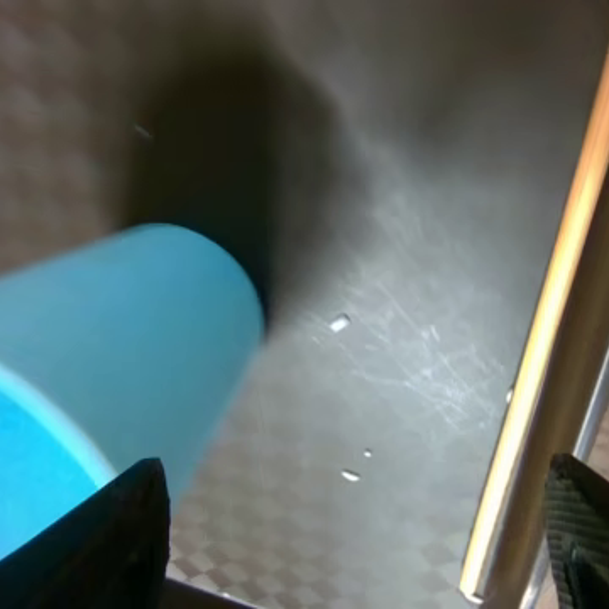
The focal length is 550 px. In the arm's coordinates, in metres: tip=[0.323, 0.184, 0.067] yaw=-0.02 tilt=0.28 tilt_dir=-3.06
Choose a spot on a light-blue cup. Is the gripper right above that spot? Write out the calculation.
Light-blue cup: pixel (63, 374)
Spot straight below the gripper: (431, 314)
Offset right in the image ≈ -0.059 m
Offset up in the image ≈ 0.015 m (measured in the arm's xy plane; from this camera angle, the point appears below the landing spot)
Image right, in the arm's axes = (cos(yaw), sin(yaw)) = (cos(-0.02), sin(-0.02)) = (1.000, -0.020)
Image up, in the arm's axes = (-sin(yaw), cos(yaw)) = (0.020, 1.000)
Move = offset right × image right + offset up × image up = -0.059 × (1.000, -0.020) + 0.015 × (0.020, 1.000) = (-0.059, 0.016) m
Target = tip + move = (0.323, 0.184) + (-0.059, 0.016) = (0.264, 0.200) m
Distance to move = √((-0.059)² + 0.016²) = 0.061 m
Lined up (within 0.02 m)? 0.061 ≥ 0.02, so no
